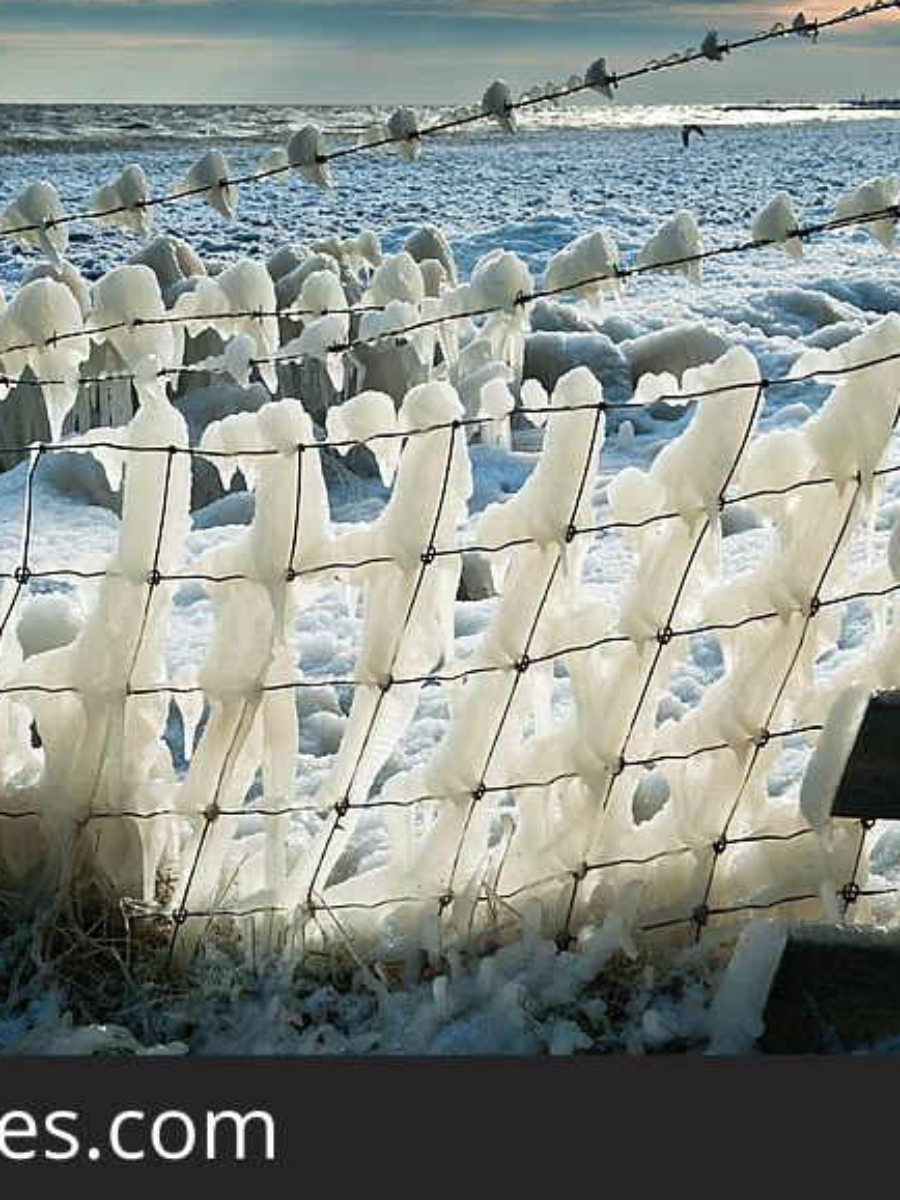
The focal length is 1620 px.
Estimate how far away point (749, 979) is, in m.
2.639
